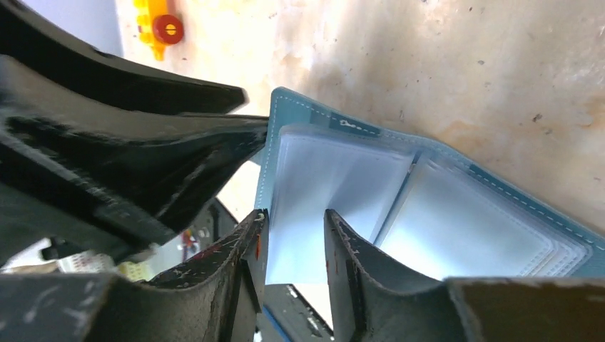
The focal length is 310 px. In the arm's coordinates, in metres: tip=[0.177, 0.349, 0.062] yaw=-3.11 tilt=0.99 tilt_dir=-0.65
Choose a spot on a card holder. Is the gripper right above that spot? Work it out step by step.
Card holder: at (341, 174)
Going straight down, the gripper lands at: (294, 215)
Offset right in the image: about 0.020 m
Offset up in the image: about 0.023 m
Image right, in the arm's axes = (cos(yaw), sin(yaw)) = (cos(-3.11), sin(-3.11)) = (-1.000, -0.032)
Image up, in the arm's axes = (-sin(yaw), cos(yaw)) = (0.032, -1.000)
Move = offset right * image right + offset up * image up = 0.020 * (-1.000, -0.032) + 0.023 * (0.032, -1.000) = (-0.019, -0.024) m
New position = tip + move = (0.177, 0.349) + (-0.019, -0.024) = (0.158, 0.325) m
Distance to move = sqrt((-0.019)^2 + (-0.024)^2) = 0.031 m
Lined up (within 0.02 m)? 0.031 >= 0.02, so no
